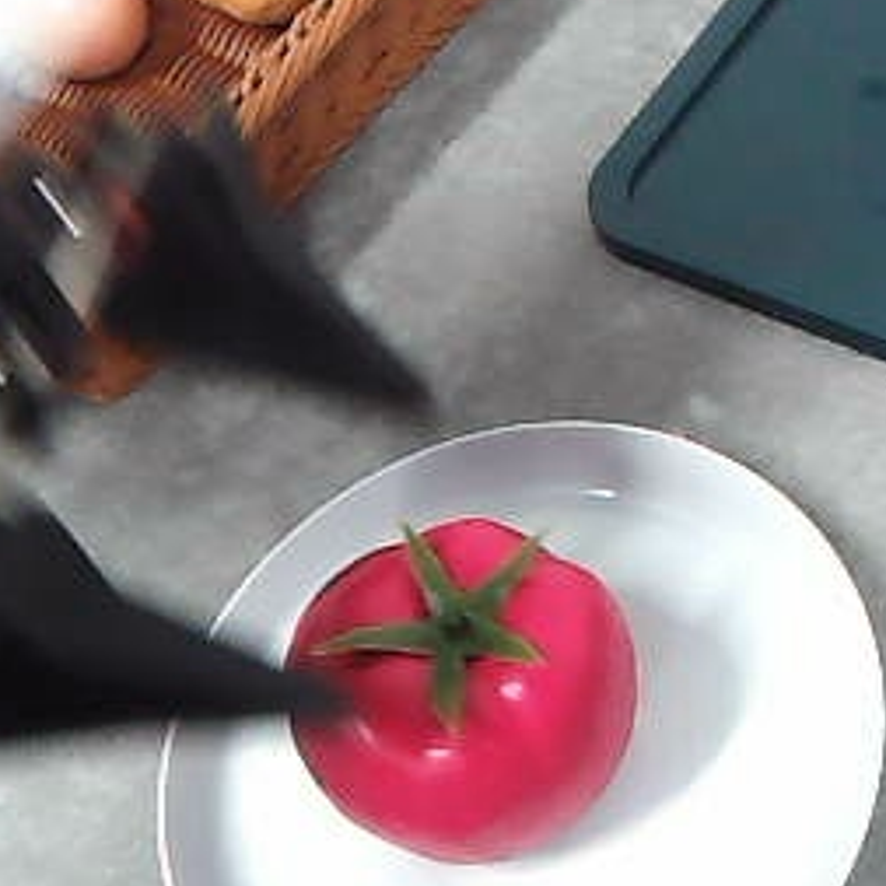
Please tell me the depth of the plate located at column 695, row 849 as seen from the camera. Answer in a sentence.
From the viewpoint of this photo, the plate located at column 695, row 849 is 37.2 cm away.
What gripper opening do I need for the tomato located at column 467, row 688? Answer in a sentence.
Width-wise, the tomato located at column 467, row 688 comes in at 7.9 cm.
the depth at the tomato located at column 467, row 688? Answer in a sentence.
The tomato located at column 467, row 688 sits 33.4 cm from the camera.
